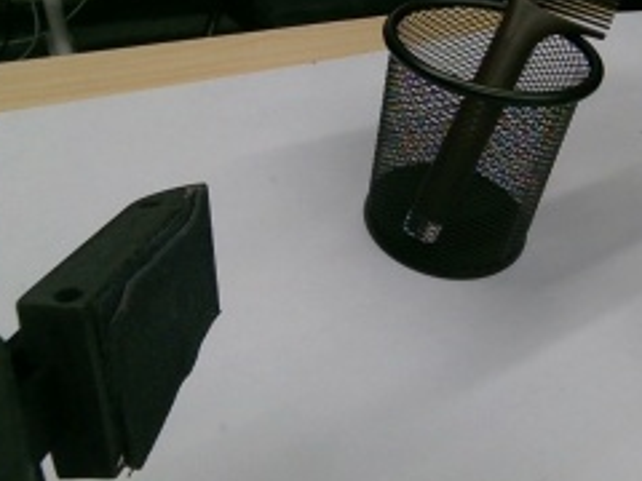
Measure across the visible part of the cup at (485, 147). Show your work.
Real size ≈ 7.6 cm
Opposite edges: (383, 106), (550, 173)
Size in pixels = √((550 - 383)² + (173 - 106)²) = 180 px
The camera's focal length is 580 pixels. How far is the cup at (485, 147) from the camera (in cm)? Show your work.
Depth = focal length · real size / size in pixels = 580 · 7.6 / 180 = 24.5 cm
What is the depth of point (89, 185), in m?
0.280
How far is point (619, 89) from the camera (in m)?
0.445
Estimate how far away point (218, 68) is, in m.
0.415
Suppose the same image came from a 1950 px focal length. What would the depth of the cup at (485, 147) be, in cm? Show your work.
Depth = focal length · real size / size in pixels = 1950 · 7.6 / 180 = 82.3 cm
